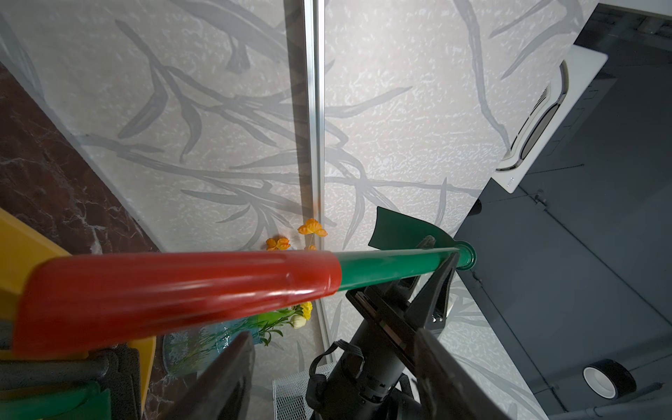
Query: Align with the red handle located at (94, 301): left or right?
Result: Left
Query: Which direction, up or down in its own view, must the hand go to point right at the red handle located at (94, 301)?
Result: Up
